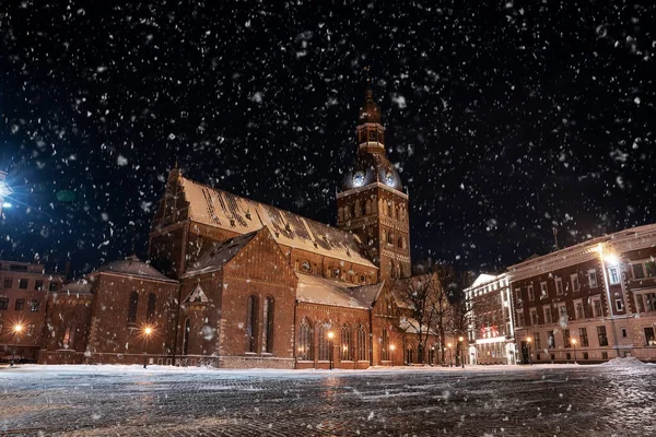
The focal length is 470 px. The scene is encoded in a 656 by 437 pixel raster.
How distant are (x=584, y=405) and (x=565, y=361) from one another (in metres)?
54.7

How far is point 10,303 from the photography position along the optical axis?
77.7m

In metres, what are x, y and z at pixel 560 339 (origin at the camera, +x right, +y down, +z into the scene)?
(28.82, 14.98, 58.88)

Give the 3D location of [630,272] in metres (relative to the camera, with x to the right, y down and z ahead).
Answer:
(32.70, 5.85, 51.34)

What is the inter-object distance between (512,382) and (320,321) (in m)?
29.4

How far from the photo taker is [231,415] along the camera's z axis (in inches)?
347

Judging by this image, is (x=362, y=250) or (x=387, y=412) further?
(x=362, y=250)

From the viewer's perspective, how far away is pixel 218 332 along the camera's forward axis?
3906cm

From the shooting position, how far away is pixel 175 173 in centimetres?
5247

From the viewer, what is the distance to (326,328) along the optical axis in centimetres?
4766

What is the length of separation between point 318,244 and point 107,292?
2738 centimetres

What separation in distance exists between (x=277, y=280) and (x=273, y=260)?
1849mm

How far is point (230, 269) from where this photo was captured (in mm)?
40812

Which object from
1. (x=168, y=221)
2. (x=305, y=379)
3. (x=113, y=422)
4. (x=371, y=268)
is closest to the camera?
(x=113, y=422)

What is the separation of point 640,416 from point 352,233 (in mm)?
65590

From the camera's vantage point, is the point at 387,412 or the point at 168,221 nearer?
the point at 387,412

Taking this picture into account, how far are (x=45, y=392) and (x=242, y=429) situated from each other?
9.74m

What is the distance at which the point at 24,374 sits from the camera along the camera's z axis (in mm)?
25188

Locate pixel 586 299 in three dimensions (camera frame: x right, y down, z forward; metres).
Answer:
(30.38, 9.57, 55.78)

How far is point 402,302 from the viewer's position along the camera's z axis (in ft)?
214

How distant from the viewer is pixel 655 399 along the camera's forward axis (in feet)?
36.7

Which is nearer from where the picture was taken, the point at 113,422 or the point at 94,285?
the point at 113,422

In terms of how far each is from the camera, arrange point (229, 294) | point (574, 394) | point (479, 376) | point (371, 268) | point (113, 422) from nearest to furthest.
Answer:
1. point (113, 422)
2. point (574, 394)
3. point (479, 376)
4. point (229, 294)
5. point (371, 268)
